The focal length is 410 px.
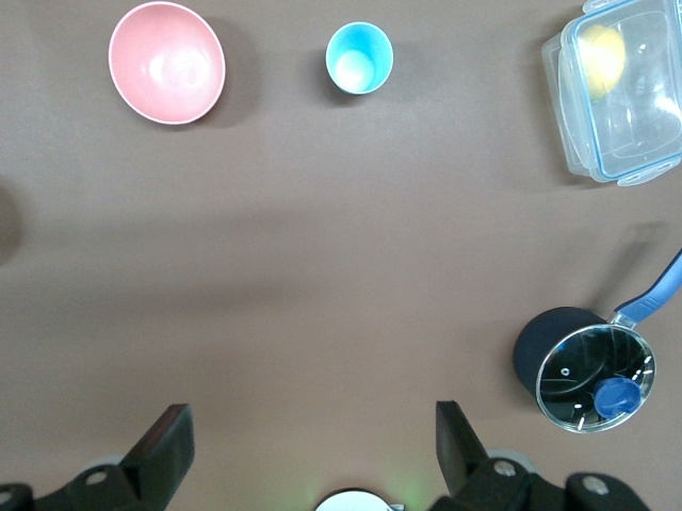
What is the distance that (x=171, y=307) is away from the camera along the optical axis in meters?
0.613

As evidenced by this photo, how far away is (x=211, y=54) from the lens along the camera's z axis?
1.664ft

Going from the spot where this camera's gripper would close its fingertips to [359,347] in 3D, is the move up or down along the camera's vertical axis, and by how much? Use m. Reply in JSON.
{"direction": "down", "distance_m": 0.080}

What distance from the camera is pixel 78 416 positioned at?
651 millimetres

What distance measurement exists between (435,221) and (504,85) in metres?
0.203

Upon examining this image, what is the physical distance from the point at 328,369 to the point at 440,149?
1.214 feet

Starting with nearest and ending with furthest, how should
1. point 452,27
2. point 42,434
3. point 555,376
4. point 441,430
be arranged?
point 441,430 → point 452,27 → point 555,376 → point 42,434

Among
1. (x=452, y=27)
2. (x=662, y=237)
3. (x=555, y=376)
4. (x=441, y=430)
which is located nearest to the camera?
(x=441, y=430)

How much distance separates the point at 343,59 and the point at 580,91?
29.5 cm

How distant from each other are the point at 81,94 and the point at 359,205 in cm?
39.5

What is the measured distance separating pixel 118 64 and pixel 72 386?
0.484 m

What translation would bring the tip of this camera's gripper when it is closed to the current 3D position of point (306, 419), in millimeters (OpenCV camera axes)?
(-50, 205, 505)

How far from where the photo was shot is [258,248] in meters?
0.595

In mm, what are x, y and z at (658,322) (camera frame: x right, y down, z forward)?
(498, 103, 648)

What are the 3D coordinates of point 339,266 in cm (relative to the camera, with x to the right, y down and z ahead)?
(-0.6, 1.4, 60.6)

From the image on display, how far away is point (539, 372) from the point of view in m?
0.564

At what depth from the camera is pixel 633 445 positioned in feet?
2.318

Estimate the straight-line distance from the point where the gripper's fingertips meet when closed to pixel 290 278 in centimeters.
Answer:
45.0

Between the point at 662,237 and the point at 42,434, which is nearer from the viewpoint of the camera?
the point at 662,237

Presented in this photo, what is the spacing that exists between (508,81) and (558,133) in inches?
4.06

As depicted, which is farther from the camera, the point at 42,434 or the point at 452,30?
the point at 42,434

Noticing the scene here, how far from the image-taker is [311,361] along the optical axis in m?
0.642

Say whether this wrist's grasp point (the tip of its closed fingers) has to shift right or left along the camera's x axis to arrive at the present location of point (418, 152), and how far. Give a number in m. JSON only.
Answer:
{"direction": "right", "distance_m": 0.114}

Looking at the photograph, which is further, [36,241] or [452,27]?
[36,241]

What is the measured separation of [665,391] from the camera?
680 mm

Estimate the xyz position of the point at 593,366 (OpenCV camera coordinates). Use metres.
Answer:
(0.346, 0.152, 0.567)

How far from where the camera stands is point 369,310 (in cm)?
62.4
